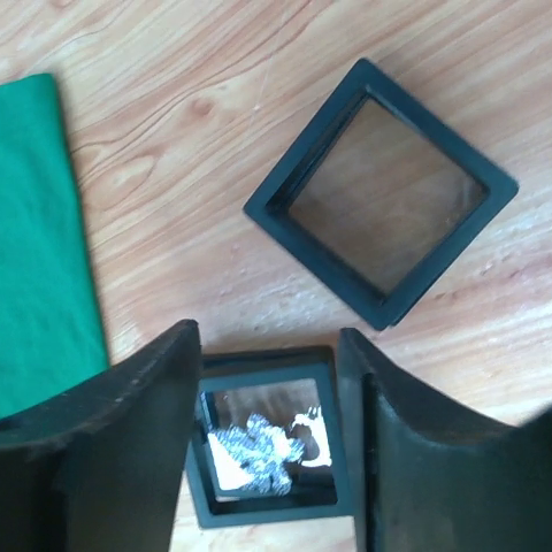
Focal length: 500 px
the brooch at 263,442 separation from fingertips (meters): 0.085
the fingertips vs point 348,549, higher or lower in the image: higher
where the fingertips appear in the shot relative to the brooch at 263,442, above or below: above
